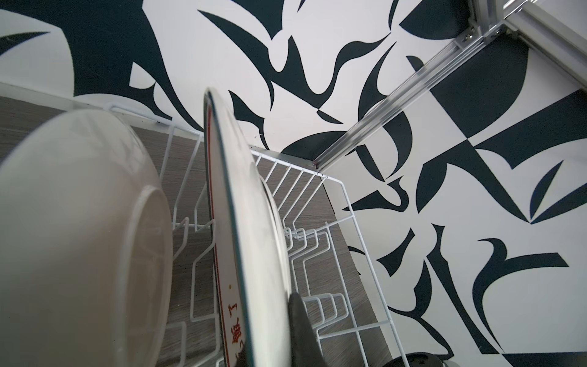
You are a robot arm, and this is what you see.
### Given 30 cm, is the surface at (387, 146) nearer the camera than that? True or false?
false

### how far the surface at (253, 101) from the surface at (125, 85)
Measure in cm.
19.1 cm

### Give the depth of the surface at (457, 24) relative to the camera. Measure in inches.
14.9 in

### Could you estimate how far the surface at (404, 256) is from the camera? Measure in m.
0.470 m

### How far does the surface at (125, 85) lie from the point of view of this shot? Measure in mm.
289 mm

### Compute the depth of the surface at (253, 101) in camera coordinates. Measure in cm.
38.0 cm

